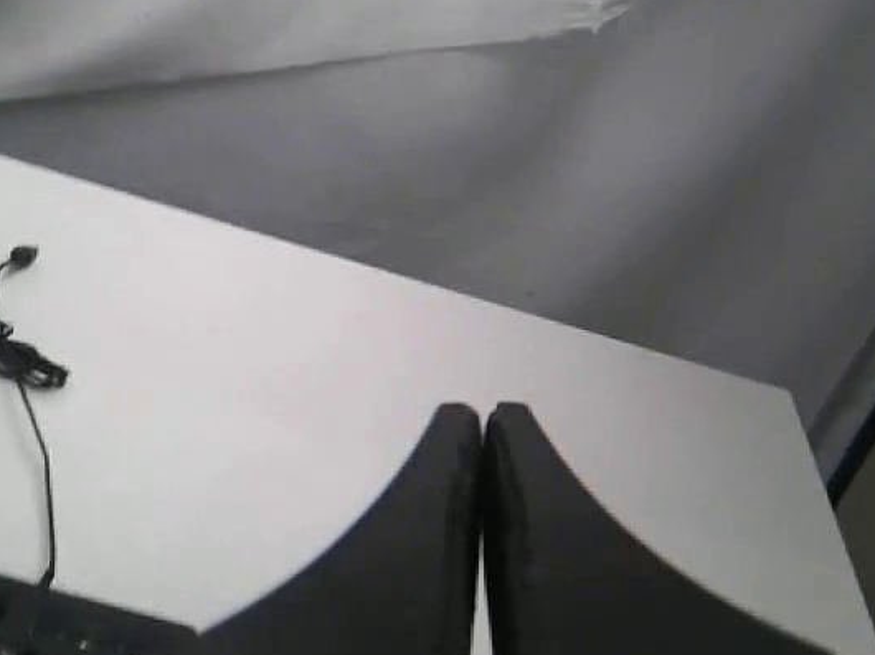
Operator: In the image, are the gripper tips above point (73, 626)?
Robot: Yes.
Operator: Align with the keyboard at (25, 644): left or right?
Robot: Left.
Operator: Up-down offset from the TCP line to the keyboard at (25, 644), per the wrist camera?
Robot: 20.9 cm down.
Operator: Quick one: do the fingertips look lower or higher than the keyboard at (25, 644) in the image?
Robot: Higher.
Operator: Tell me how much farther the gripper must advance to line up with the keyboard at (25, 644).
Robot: 18.8 cm.
